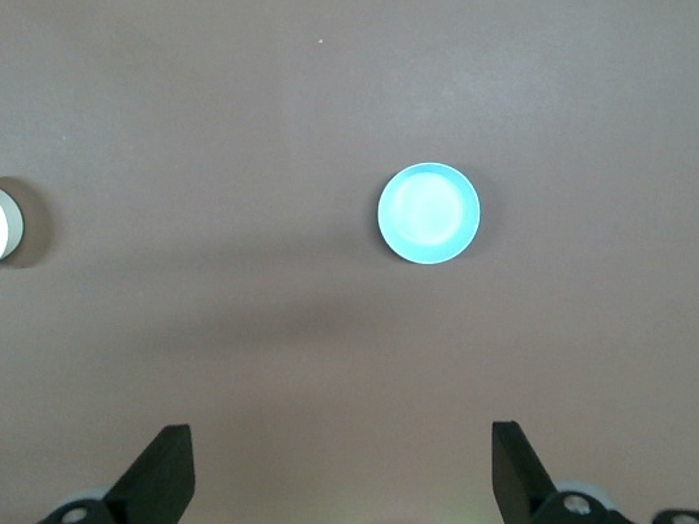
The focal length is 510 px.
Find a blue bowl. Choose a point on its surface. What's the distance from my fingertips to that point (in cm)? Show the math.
Where the fingertips would meet: at (343, 431), depth: about 16.4 cm
Blue bowl: at (430, 212), depth: about 63.0 cm
Forward = object depth - fingertip depth = 63.0 - 16.4 = 46.6 cm
Right of the fingertips: about 7.7 cm
Down from the fingertips: about -10.2 cm
Total distance = sqrt(forward^2 + right^2 + down^2) = sqrt(46.6^2 + 7.7^2 + (-10.2)^2) = 48.3 cm
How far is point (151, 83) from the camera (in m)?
0.62
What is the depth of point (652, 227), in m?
0.63
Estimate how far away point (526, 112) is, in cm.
61.2
